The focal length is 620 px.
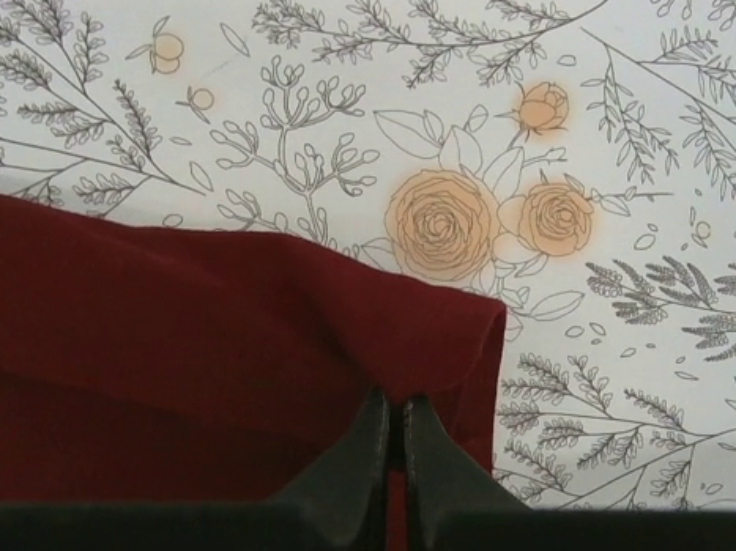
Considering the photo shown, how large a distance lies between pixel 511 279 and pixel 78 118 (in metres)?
0.15

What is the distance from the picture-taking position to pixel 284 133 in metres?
0.21

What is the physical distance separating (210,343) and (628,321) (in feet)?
0.47

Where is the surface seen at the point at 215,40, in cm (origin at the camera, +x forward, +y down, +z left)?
(21.5, -7.8, 5.1)

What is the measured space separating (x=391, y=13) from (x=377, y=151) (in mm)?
49

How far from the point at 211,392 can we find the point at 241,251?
45 mm

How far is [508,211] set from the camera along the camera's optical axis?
21.7cm

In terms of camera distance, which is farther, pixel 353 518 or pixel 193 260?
pixel 193 260

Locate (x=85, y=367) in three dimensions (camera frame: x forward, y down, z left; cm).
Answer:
(19.0, 2.8, 8.5)

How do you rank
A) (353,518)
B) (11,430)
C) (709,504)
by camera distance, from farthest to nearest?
(709,504) > (11,430) > (353,518)

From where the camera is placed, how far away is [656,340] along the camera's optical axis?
21.6 centimetres

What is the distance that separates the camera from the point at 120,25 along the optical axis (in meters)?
0.21

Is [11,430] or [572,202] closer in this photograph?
[11,430]

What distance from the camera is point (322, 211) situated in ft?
0.69

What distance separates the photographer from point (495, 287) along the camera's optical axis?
0.703ft

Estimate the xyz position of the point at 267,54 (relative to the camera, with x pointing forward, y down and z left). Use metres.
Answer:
(0.216, -0.074, 0.034)

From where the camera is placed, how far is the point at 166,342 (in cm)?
19.0

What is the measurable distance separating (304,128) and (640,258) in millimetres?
127

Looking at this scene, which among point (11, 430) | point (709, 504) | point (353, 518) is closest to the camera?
point (353, 518)

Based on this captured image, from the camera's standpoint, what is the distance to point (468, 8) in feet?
0.73

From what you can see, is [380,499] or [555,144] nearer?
[380,499]

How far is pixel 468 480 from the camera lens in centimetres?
8.6

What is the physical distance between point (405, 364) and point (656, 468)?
0.374 feet
